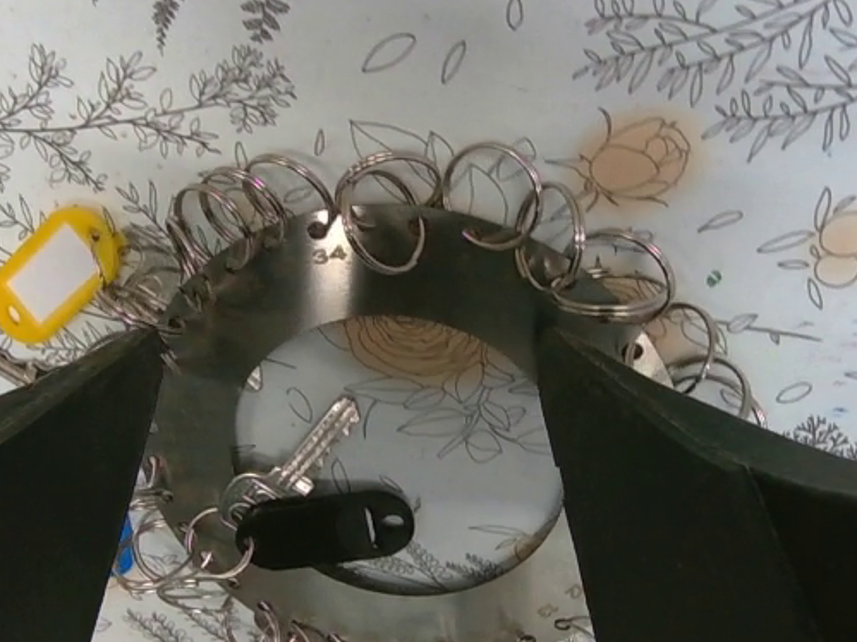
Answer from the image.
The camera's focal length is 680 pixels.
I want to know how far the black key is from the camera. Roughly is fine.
18 centimeters
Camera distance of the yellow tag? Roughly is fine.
17 centimeters
